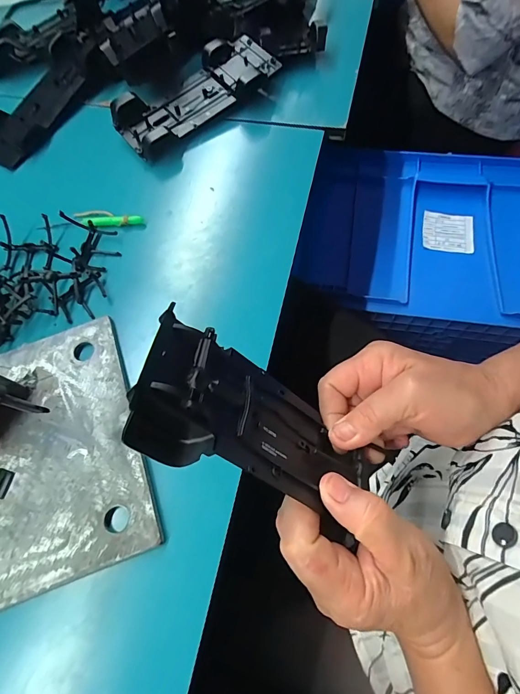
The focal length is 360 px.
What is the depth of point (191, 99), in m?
0.400
